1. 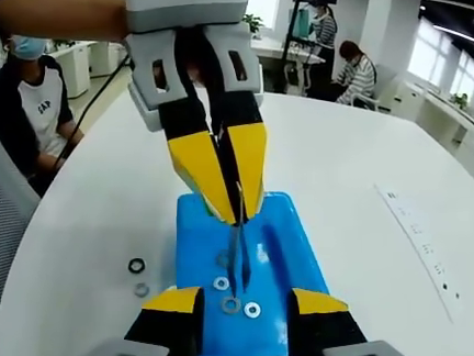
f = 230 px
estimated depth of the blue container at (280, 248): 25.2 cm.
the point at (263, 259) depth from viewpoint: 24.5 cm.
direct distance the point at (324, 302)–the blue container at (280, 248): 17.2 cm.
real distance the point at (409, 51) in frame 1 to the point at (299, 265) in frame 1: 507.4 cm.
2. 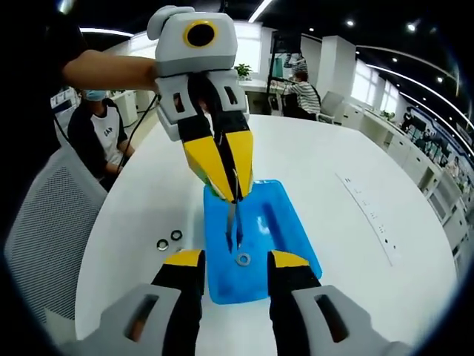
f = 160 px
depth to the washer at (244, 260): 19.6 cm.
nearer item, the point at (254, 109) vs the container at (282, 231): The container at (282, 231).
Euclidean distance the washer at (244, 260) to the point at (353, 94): 554.4 cm.
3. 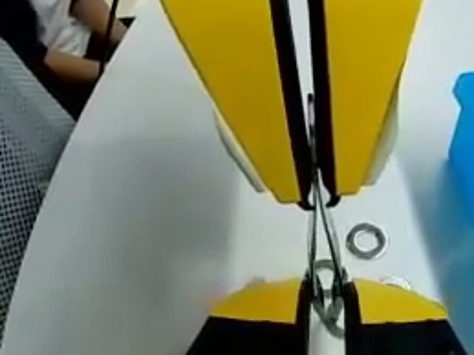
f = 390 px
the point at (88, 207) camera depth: 21.4 cm.
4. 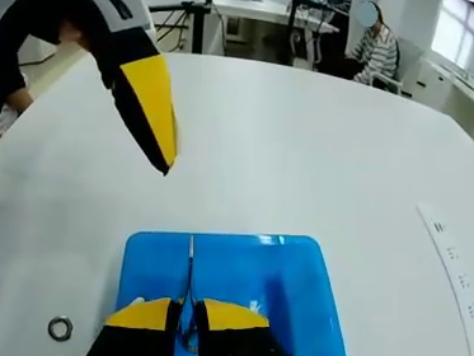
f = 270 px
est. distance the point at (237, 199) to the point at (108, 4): 20.1 cm.
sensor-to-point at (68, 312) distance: 14.4 cm.
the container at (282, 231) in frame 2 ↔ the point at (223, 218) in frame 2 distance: 9.6 cm.
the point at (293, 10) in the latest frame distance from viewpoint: 150.0 cm.
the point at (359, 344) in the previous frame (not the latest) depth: 7.8 cm.
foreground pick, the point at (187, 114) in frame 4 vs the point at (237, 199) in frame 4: The point at (237, 199) in frame 4.
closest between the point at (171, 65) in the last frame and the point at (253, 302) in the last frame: The point at (253, 302) in the last frame.
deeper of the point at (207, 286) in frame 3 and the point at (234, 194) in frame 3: The point at (234, 194) in frame 3.
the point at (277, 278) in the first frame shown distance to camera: 22.7 cm.
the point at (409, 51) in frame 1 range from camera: 308.1 cm.
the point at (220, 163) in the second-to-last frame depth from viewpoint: 22.1 cm.
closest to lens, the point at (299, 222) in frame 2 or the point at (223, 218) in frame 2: The point at (299, 222) in frame 2.
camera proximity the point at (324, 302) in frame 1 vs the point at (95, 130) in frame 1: The point at (324, 302) in frame 1.
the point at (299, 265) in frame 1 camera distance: 20.9 cm.
